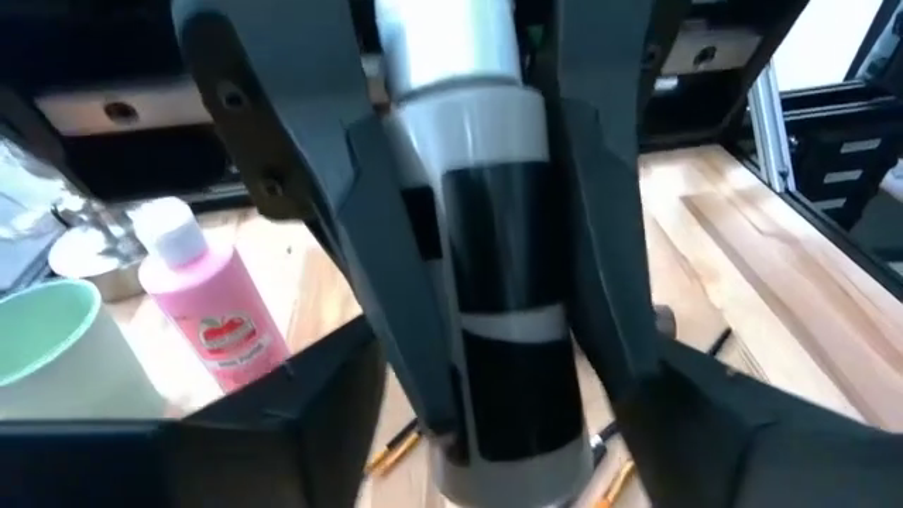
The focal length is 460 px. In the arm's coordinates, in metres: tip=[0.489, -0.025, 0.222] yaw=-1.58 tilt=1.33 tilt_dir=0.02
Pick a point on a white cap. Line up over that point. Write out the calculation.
White cap: at (167, 227)
Spot straight below the gripper: (496, 338)
Offset right in the image ≈ -0.157 m
Offset up in the image ≈ 0.118 m
Image right, in the arm's axes = (cos(yaw), sin(yaw)) = (cos(-1.58), sin(-1.58)) = (-0.009, -1.000)
Image up, in the arm's axes = (-sin(yaw), cos(yaw)) = (1.000, -0.009)
Move = offset right · image right + offset up · image up = -0.157 · (-0.009, -1.000) + 0.118 · (1.000, -0.009) = (0.119, 0.156) m
Target = tip + move = (0.489, -0.025) + (0.119, 0.156) = (0.608, 0.131) m
Distance to move = √(0.119² + 0.156²) = 0.196 m
Lined up to begin with (within 0.02 m)? 0.196 ≥ 0.02, so no
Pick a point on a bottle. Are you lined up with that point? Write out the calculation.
Bottle: at (192, 273)
Spot straight below the gripper: (496, 338)
Offset right in the image ≈ -0.152 m
Offset up in the image ≈ 0.112 m
Image right, in the arm's axes = (cos(yaw), sin(yaw)) = (cos(-1.58), sin(-1.58)) = (-0.009, -1.000)
Image up, in the arm's axes = (-sin(yaw), cos(yaw)) = (1.000, -0.009)
Move = offset right · image right + offset up · image up = -0.152 · (-0.009, -1.000) + 0.112 · (1.000, -0.009) = (0.113, 0.151) m
Target = tip + move = (0.489, -0.025) + (0.113, 0.151) = (0.602, 0.126) m
Distance to move = √(0.113² + 0.151²) = 0.189 m
Lined up (within 0.02 m)? 0.189 ≥ 0.02, so no
